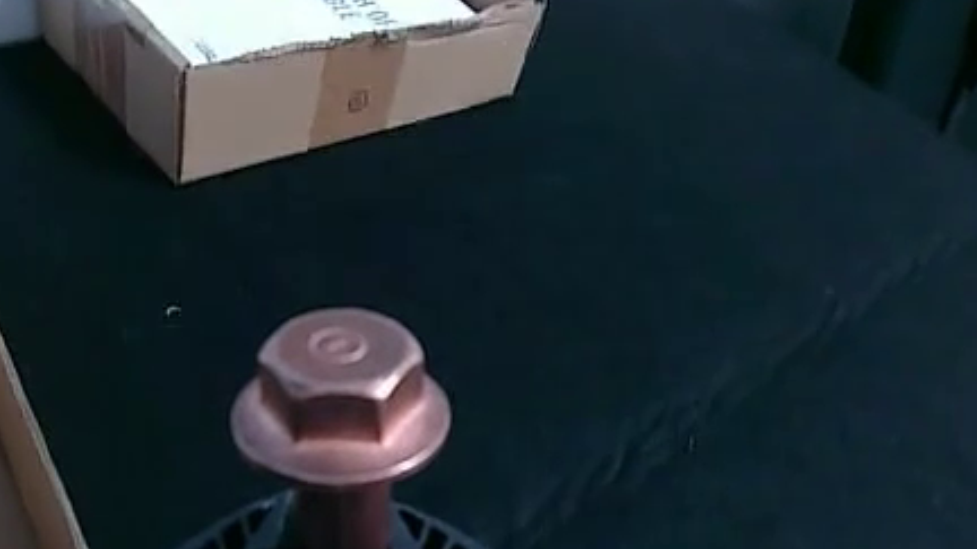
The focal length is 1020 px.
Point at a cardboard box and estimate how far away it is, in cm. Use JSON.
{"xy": [213, 118], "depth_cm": 37.1}
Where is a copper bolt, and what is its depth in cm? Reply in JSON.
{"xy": [344, 412], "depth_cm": 10.1}
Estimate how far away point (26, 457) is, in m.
0.272
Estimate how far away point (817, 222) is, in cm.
47.9
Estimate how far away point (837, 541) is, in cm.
34.0
